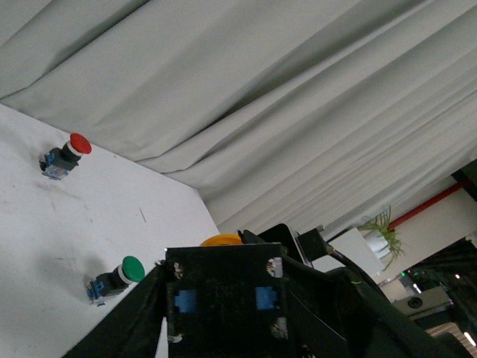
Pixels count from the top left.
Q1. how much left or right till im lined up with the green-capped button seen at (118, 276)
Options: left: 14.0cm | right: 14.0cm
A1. left: 14.0cm

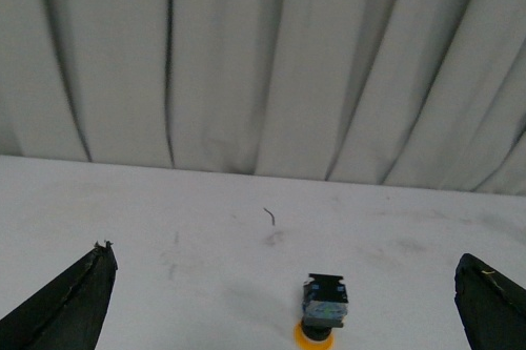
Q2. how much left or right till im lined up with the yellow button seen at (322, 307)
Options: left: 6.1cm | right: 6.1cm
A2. right: 6.1cm

